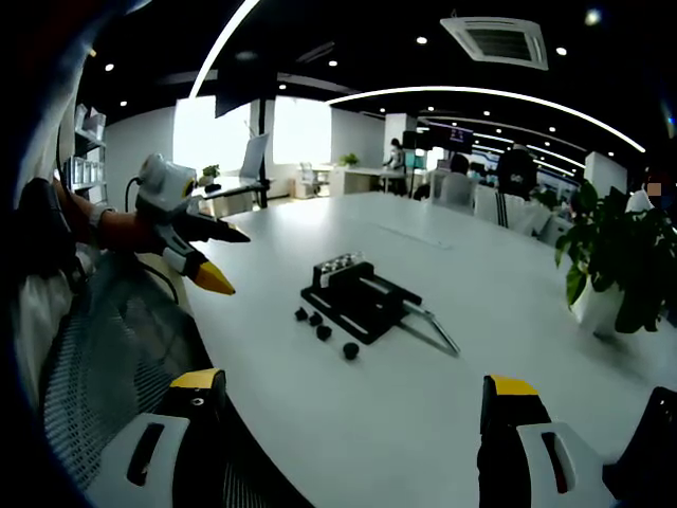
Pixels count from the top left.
From the camera, how far is the surface at x=304, y=403? I need it in meters.
roughly 0.190 m
Depth of the surface at x=367, y=195 from the viewer? I need it in meters.
roughly 1.181 m
Estimate the distance between the camera and the surface at x=345, y=327. I need it in meters.
roughly 0.290 m
